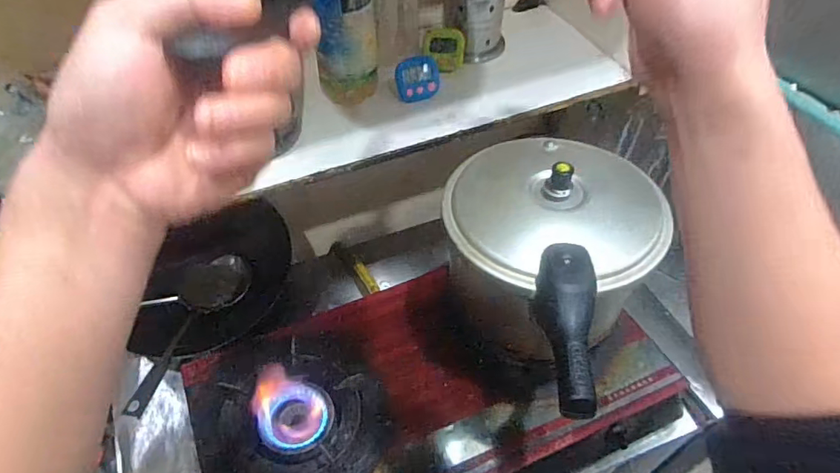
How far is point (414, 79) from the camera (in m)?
0.792
